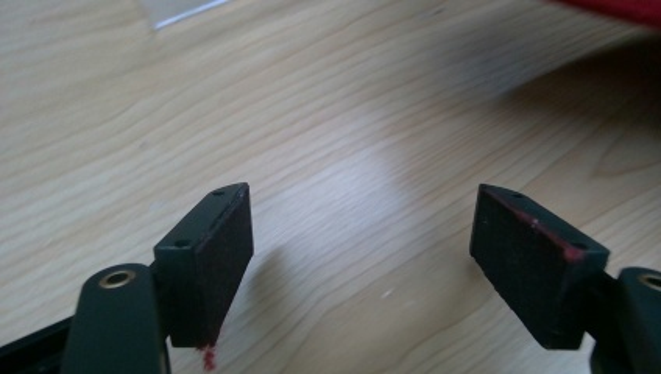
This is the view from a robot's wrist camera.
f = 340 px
distance from camera to the spot at pixel (2, 123)? Round it.
15 cm

Who is nearer to the camera, the spot at pixel (513, 234) or the spot at pixel (554, 17)?
The spot at pixel (513, 234)

The spot at pixel (560, 250) — depth? Round it.
6 cm

Estimate the camera's range to the spot at pixel (474, 28). Round it.
16 cm

